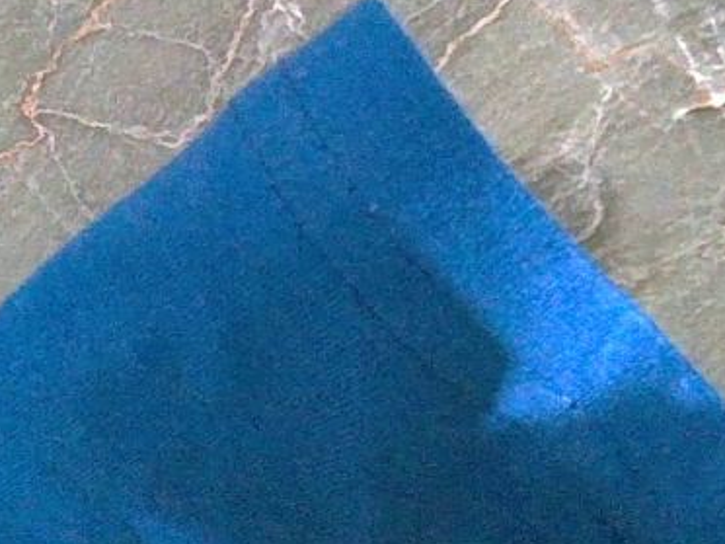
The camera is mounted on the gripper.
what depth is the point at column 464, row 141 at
9 centimetres
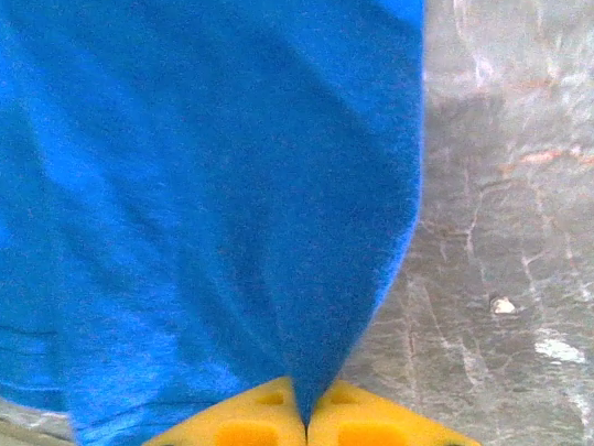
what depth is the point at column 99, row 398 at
12 centimetres
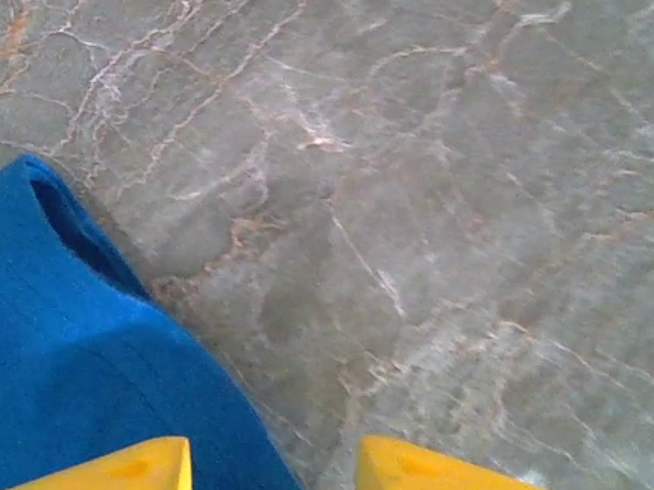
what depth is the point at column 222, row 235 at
14 centimetres
